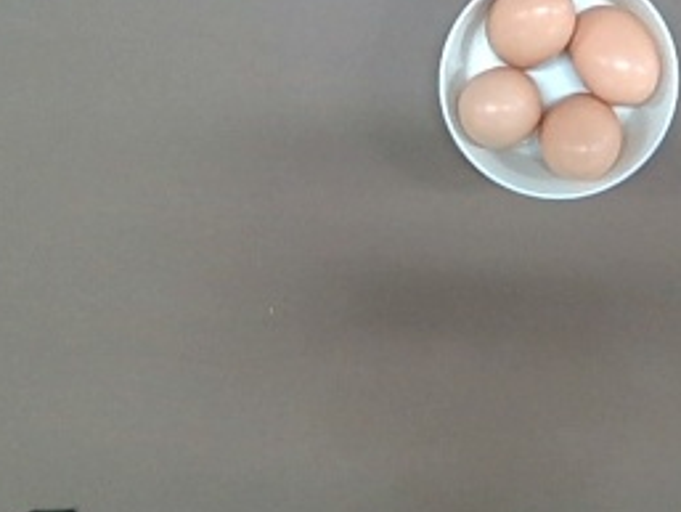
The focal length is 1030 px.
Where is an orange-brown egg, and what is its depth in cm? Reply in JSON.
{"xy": [578, 128], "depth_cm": 52.1}
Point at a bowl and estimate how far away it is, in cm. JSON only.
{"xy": [515, 168], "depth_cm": 53.9}
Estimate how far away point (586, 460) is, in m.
0.620
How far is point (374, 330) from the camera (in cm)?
60.4
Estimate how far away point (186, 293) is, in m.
0.601
